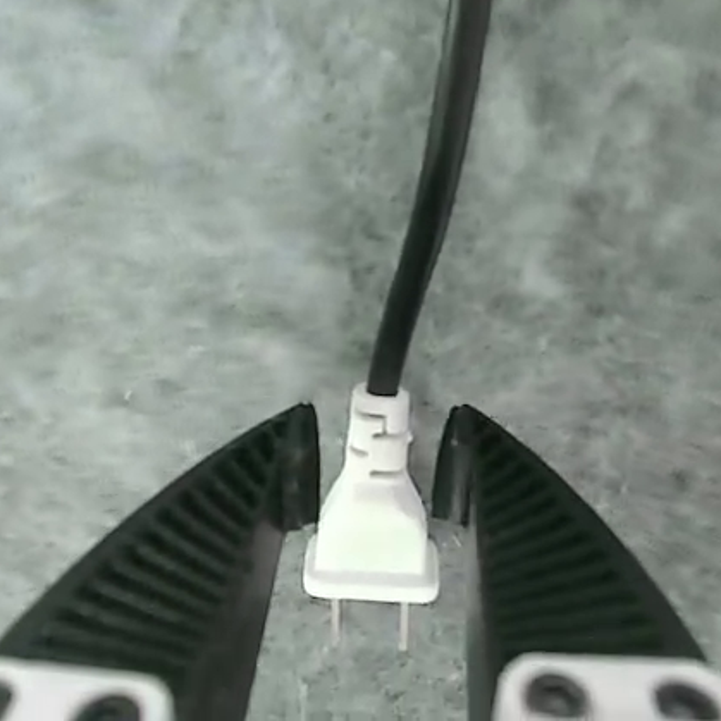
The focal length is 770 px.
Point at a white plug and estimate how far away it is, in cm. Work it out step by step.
Pixel: (372, 549)
Endpoints: (368, 601), (394, 397)
Size in the image = √((394 - 368)² + (601 - 397)²) = 206 px
Actual size ≈ 3.4 cm
Distance from the camera = focal length × actual size / size in the image = 770 × 3.4 / 206 = 12.7 cm
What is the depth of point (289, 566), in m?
0.150
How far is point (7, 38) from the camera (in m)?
0.118
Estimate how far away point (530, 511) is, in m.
0.104
